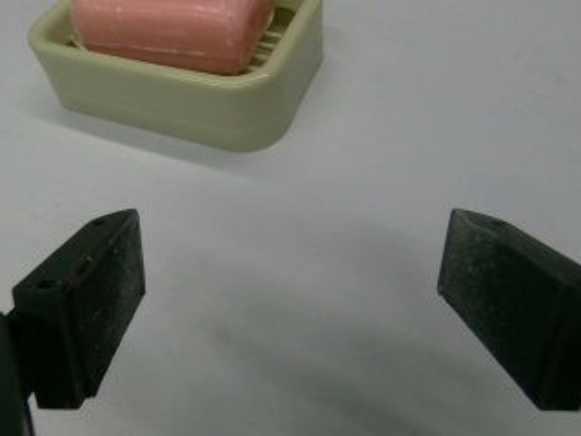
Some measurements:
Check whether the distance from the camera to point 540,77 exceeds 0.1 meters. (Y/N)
Y
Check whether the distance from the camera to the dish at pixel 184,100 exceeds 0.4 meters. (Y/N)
N
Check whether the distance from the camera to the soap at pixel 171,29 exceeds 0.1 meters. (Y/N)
Y
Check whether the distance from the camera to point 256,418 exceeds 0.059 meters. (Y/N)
Y
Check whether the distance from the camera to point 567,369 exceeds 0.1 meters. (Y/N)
N
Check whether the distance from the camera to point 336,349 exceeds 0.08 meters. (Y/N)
Y
